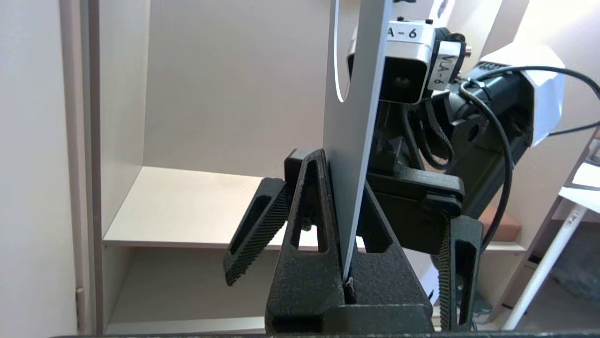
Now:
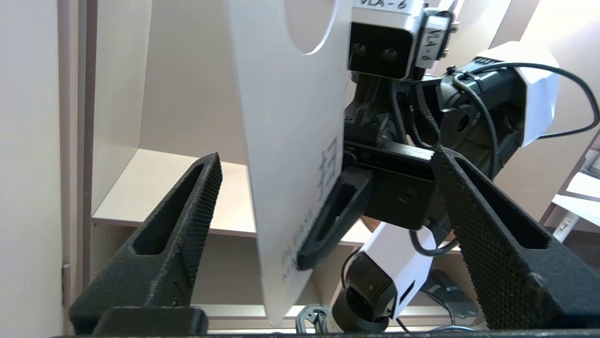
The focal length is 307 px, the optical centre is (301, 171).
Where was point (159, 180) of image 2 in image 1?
[165, 197]
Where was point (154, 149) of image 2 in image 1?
[158, 166]
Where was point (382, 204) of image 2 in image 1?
[403, 230]
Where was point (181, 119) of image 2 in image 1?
[183, 134]
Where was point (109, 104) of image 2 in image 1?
[113, 127]
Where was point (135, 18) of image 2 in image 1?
[133, 39]
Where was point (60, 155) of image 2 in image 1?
[69, 181]
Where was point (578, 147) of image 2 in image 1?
[583, 140]
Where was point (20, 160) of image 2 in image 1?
[33, 192]
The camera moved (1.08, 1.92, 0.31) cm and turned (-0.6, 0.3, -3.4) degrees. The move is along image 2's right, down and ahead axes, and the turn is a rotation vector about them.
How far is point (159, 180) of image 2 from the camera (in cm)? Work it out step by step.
Same point in image 1: (165, 197)
Lens distortion: small
Without the rotation = (165, 197) rotated by (0.6, -0.3, 3.4) degrees = (162, 186)
Shift in y = 186 - 180 = 6 px, too small to triangulate
Depth by eye ≈ 103.9 cm
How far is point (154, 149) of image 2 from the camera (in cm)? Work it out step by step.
Same point in image 1: (158, 166)
Lens distortion: small
Without the rotation = (158, 166) rotated by (0.6, -0.3, 3.4) degrees = (157, 154)
Shift in y = 154 - 149 = 5 px, too small to triangulate
Depth by eye ≈ 121.5 cm
